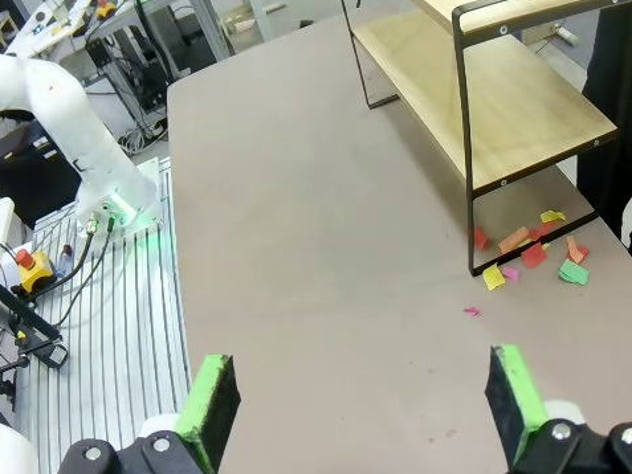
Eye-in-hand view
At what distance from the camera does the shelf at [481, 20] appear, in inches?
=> The camera is 12.6in from the shelf at [481, 20].
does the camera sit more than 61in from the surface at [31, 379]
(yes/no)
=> No.
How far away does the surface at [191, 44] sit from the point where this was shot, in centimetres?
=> That's 261.8cm.
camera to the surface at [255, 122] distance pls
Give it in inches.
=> Roughly 37.6in.
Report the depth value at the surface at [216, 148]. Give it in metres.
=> Maybe 0.951m.
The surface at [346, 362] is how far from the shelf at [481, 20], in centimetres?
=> 41.8cm or so.
